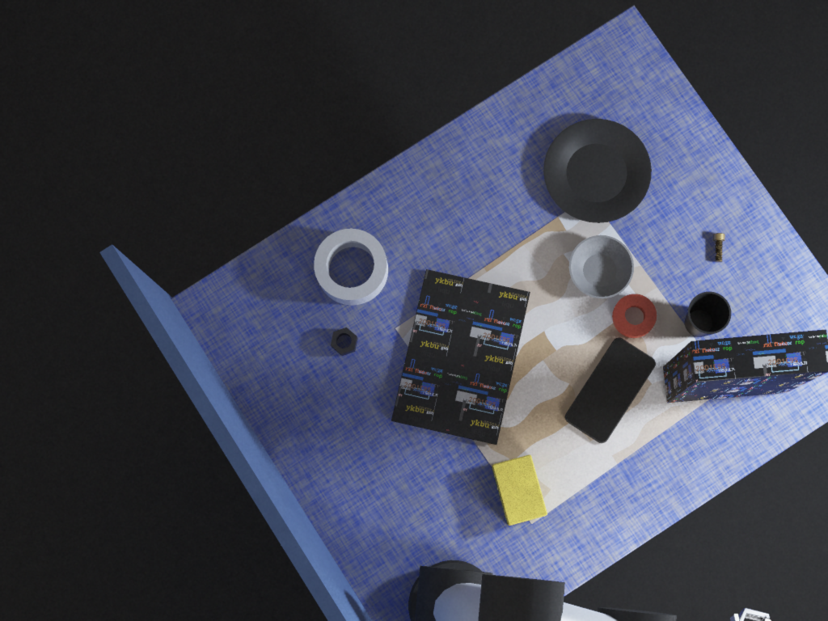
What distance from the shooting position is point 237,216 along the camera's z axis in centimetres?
305.5

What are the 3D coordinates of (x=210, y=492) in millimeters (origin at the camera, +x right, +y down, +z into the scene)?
(-422, 378, 2957)

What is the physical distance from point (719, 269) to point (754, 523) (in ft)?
2.720

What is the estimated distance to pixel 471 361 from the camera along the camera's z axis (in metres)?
2.260

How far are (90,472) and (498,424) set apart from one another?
110.1 cm

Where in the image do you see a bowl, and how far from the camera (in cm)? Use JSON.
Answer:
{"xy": [601, 267], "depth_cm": 228.5}

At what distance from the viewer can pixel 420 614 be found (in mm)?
2014

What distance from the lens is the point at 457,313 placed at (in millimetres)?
2274

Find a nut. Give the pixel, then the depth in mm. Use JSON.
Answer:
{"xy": [341, 333], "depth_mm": 2266}

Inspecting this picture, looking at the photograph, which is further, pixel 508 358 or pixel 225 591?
pixel 225 591

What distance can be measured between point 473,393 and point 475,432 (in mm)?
61

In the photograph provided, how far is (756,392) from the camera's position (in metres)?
2.199

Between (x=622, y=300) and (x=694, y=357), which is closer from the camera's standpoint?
(x=694, y=357)

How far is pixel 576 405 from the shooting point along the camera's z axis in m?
2.245

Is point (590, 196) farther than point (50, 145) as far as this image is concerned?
No

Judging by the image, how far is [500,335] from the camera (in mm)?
2265

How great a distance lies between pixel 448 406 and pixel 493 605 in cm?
52.9

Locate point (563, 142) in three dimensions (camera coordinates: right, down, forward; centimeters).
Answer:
(24.3, -27.2, 231.1)

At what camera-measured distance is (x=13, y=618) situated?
2.927 m
